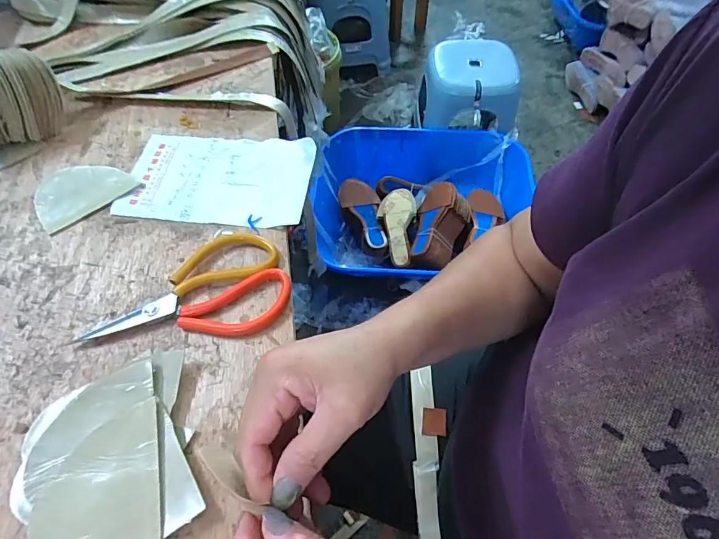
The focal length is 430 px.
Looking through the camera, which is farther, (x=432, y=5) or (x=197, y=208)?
(x=432, y=5)

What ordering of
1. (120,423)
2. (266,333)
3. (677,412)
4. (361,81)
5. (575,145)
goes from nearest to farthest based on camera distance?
1. (677,412)
2. (120,423)
3. (266,333)
4. (575,145)
5. (361,81)

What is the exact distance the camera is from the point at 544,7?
1852 millimetres

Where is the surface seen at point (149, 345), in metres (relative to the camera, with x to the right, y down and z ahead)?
(-0.188, 0.068, 0.384)

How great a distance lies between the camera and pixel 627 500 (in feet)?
0.60

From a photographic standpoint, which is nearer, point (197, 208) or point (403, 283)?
point (197, 208)

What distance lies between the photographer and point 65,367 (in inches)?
14.75

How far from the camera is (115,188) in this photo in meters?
0.48

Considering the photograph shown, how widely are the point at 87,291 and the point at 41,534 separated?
208 mm

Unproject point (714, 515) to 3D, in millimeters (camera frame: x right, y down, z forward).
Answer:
(133, 92, 162)

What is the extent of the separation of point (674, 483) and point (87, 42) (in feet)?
2.70

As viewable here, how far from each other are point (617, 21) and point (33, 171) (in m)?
1.65

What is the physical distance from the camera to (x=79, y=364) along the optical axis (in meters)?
0.38

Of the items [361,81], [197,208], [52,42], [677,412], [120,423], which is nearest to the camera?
[677,412]

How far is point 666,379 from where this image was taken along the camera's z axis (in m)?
0.18

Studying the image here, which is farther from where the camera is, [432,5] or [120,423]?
[432,5]

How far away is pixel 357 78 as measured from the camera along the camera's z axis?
1683 millimetres

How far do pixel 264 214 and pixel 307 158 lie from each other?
0.09 meters

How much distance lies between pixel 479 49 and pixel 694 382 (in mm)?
1324

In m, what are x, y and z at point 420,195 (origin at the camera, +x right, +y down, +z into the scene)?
(0.166, -0.203, 1.175)

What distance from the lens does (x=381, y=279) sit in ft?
3.87

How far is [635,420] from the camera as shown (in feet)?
0.61

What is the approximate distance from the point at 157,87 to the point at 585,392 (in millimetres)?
616
